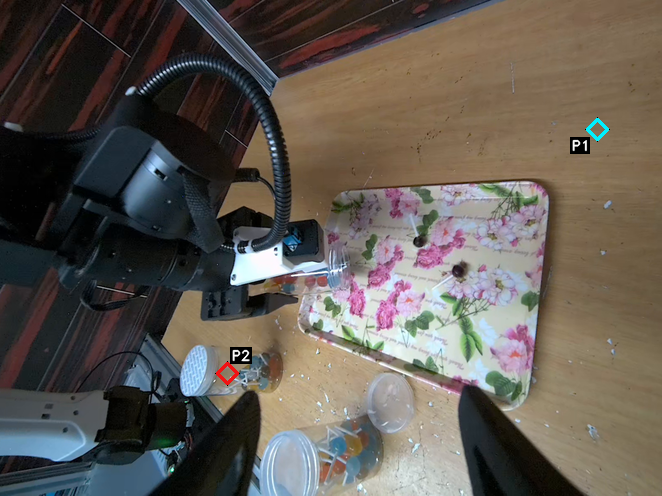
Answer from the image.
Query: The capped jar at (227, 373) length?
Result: 130 mm.
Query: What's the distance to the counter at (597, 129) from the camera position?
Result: 281 mm.
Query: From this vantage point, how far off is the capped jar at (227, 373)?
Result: 350 mm.
